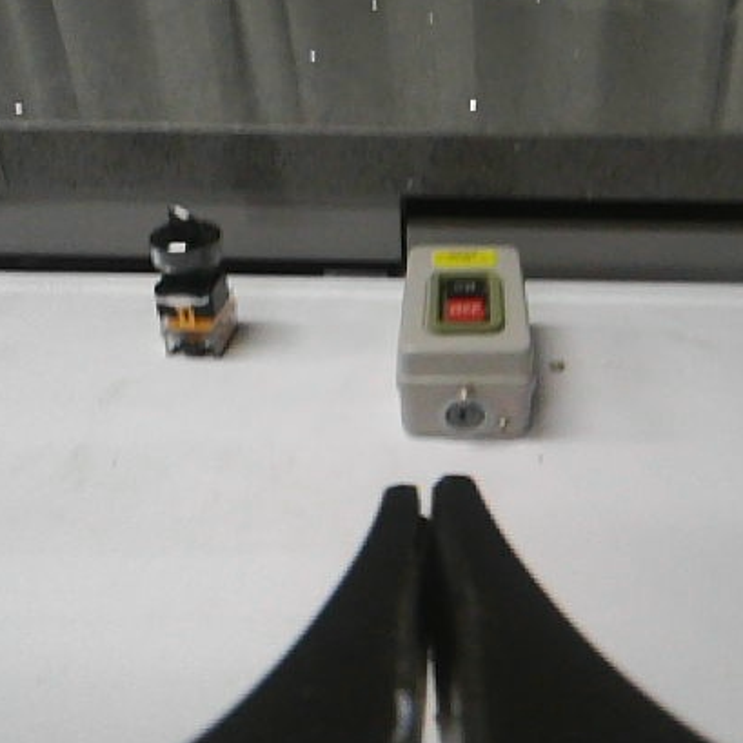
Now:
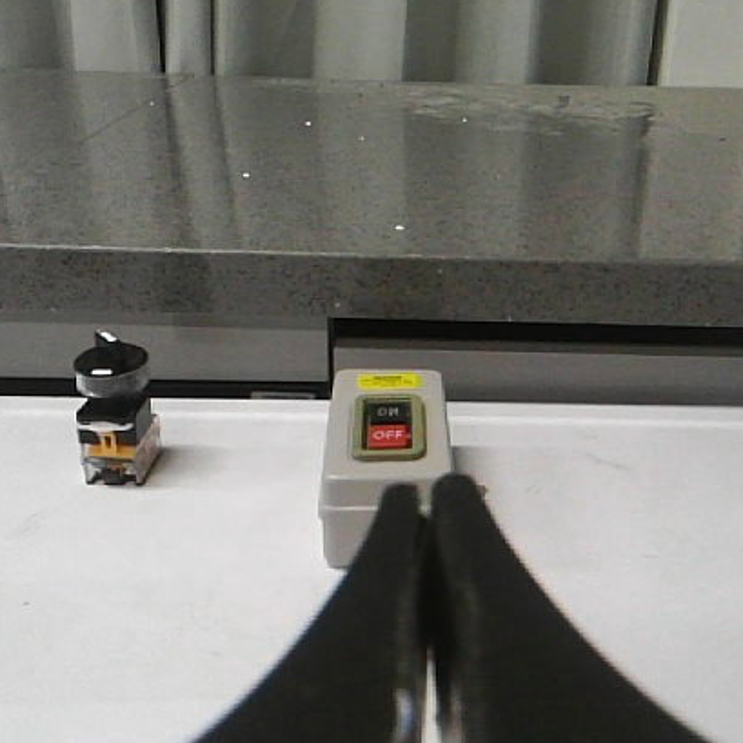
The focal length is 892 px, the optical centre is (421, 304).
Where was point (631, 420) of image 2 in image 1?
[714, 301]
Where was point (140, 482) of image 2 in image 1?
[219, 354]
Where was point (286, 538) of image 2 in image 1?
[362, 410]
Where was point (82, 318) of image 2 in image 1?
[155, 197]
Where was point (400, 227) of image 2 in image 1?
[473, 105]
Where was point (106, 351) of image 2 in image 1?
[179, 228]
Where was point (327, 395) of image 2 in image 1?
[401, 272]
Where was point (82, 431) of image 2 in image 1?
[161, 305]
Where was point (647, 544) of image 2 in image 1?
[731, 420]
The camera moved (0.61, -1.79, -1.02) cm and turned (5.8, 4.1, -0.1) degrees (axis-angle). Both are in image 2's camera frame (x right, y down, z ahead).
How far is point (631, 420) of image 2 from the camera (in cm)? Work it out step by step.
Same point in image 1: (714, 301)
Lens distortion: small
With the camera's turn undone = (714, 301) rotated by (-5.8, -4.1, 0.1) degrees = (646, 391)
Disparity in y = 391 − 420 = -29 px
Pixels from centre = 391 − 304 = 87 px
Depth = (focal length × move down − pixels from centre × move ahead) ÷ disparity = (892 × (-1.79) − 87 × (-1.02)) ÷ (-29) = (-1596.68 − (-88.74)) ÷ (-29) = -1507.94 ÷ (-29) = 52.0 cm
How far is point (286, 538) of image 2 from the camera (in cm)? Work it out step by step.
Same point in image 1: (362, 410)
Lens distortion: small
With the camera's turn undone = (362, 410) rotated by (-5.8, -4.1, 0.1) degrees = (296, 504)
Disparity in y = 504 − 538 = -34 px
Pixels from centre = 504 − 304 = 200 px
Depth = (focal length × move down − pixels from centre × move ahead) ÷ disparity = (892 × (-1.79) − 200 × (-1.02)) ÷ (-34) = (-1596.68 − (-204)) ÷ (-34) = -1392.68 ÷ (-34) = 41.0 cm
